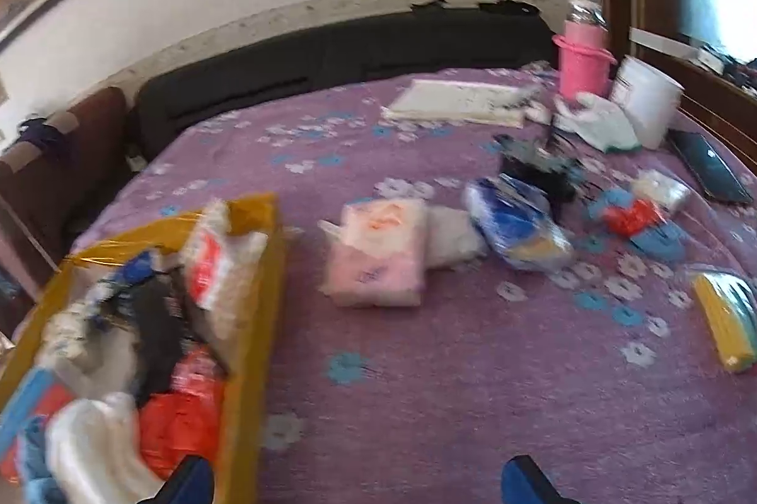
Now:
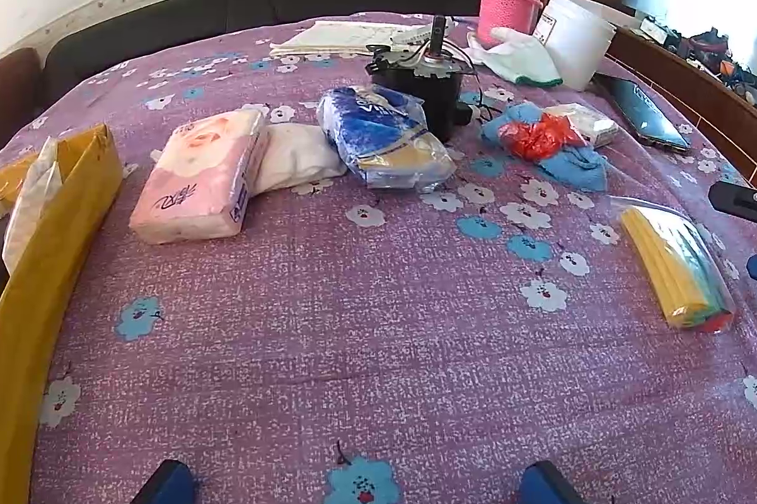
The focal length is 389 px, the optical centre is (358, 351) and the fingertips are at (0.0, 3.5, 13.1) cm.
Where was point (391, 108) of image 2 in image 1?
[524, 201]
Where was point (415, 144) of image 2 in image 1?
[548, 237]
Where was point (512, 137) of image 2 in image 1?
[611, 219]
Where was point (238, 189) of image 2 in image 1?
[422, 271]
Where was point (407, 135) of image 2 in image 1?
[540, 228]
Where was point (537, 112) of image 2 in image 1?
[630, 197]
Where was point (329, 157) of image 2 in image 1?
[479, 242]
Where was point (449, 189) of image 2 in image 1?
[568, 269]
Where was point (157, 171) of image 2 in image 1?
[347, 248]
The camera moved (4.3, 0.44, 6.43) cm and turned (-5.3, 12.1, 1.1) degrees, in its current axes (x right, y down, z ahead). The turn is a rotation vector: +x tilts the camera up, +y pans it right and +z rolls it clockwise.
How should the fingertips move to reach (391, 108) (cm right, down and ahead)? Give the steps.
Match in image 1: (524, 201)
Lens distortion: too large to triangulate
Depth by eye ≈ 18.7 cm
Right of the camera ≈ 1.8 cm
Down from the camera ≈ -13.6 cm
Offset = (right, down, depth) - fingertips = (1.8, -13.6, 18.7) - (0.0, 3.5, 13.1) = (1.8, -17.1, 5.6) cm
Would the fingertips close on that exact spot? no
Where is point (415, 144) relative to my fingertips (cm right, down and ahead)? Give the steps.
Match in image 1: (548, 237)
Lens distortion: too large to triangulate
Depth by eye ≈ 16.8 cm
Right of the camera ≈ 2.7 cm
Down from the camera ≈ -10.0 cm
Offset = (right, down, depth) - fingertips = (2.7, -10.0, 16.8) - (0.0, 3.5, 13.1) = (2.7, -13.5, 3.7) cm
Would the fingertips close on that exact spot? no
